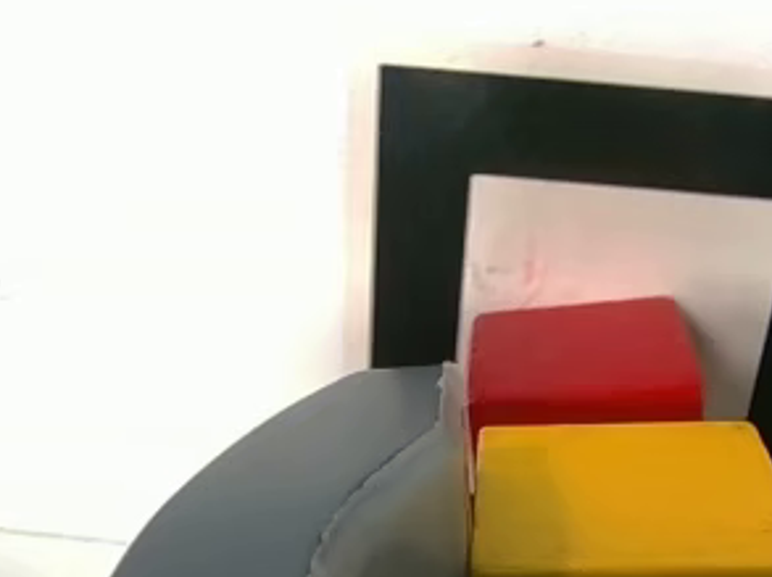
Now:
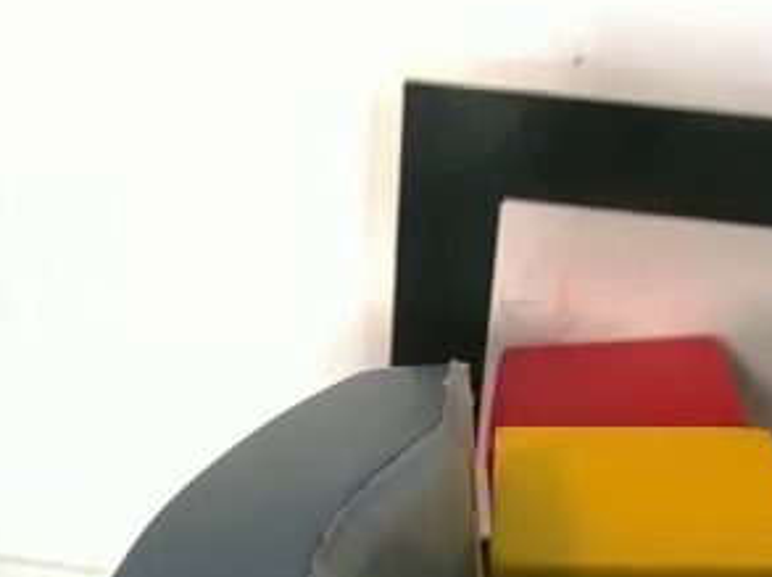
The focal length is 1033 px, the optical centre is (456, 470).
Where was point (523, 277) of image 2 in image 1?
[492, 248]
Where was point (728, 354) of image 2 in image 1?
[683, 314]
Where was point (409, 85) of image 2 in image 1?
[384, 69]
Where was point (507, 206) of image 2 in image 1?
[476, 182]
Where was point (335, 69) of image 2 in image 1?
[314, 56]
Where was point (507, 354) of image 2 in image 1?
[479, 320]
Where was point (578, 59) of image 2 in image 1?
[539, 41]
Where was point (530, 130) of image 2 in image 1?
[496, 110]
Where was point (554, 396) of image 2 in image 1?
[524, 355]
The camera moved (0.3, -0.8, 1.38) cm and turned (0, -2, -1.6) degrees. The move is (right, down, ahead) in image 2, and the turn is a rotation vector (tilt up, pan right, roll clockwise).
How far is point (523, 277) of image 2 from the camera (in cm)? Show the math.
Match in image 1: (492, 248)
Lens distortion: small
With the camera's turn undone = (492, 248) rotated by (0, 2, 1.6) degrees = (534, 249)
Disparity in y = 249 - 277 = -28 px
Pixels from centre = 249 - 470 = -221 px
Depth = (focal length * move down - pixels from centre * move ahead) / disparity = (1033 * (-0.8) - (-221) * 1.38) / (-28) = (-826.4 - (-304.98)) / (-28) = -521.42 / (-28) = 18.6 cm
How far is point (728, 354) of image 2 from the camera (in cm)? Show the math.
Match in image 1: (683, 314)
Lens distortion: small
With the camera's turn undone = (683, 314) rotated by (0, 2, 1.6) degrees = (725, 320)
Disparity in y = 320 - 354 = -34 px
Pixels from centre = 320 - 470 = -150 px
Depth = (focal length * move down - pixels from centre * move ahead) / disparity = (1033 * (-0.8) - (-150) * 1.38) / (-34) = (-826.4 - (-207)) / (-34) = -619.4 / (-34) = 18.2 cm
